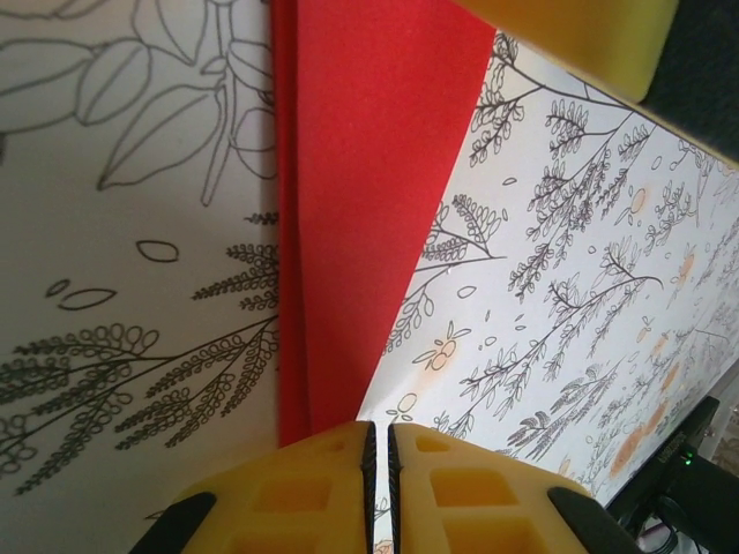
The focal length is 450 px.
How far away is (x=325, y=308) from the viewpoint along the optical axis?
80 mm

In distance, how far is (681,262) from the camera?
212 millimetres

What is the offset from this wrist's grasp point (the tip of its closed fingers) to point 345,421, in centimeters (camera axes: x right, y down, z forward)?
(-0.8, -0.4, 0.0)

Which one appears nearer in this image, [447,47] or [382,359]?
[447,47]

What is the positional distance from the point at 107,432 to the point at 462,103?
0.079 meters

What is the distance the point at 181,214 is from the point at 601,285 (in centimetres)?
14.6

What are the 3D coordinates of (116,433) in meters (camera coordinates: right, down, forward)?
(-0.038, 0.023, 0.066)

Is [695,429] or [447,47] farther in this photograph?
[695,429]

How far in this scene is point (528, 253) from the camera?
0.394 feet

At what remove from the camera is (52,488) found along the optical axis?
63 millimetres

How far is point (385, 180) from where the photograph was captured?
77mm

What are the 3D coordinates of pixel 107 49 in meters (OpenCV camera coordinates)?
(-0.029, -0.025, 0.049)

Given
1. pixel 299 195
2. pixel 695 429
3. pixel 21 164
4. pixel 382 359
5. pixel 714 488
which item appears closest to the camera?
pixel 21 164

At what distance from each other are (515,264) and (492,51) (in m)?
0.054

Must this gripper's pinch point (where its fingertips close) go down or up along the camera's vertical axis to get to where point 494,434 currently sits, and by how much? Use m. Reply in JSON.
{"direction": "down", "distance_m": 0.018}

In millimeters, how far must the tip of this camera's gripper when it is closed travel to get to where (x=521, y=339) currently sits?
62

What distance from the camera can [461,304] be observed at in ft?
0.358

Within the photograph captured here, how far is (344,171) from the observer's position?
72 millimetres

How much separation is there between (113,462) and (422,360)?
66 millimetres

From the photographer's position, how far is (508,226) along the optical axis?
0.110 metres

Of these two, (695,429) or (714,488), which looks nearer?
(714,488)

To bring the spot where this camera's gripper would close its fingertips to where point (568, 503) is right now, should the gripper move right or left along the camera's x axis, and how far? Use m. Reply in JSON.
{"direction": "right", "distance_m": 0.024}

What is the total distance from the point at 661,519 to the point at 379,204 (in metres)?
0.438

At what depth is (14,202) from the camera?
48 mm

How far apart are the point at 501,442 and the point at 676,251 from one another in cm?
12.2

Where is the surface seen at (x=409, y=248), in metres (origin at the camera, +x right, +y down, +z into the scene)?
(0.007, -0.006, 0.087)

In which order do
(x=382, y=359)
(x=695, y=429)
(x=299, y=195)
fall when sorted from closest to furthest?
(x=299, y=195)
(x=382, y=359)
(x=695, y=429)
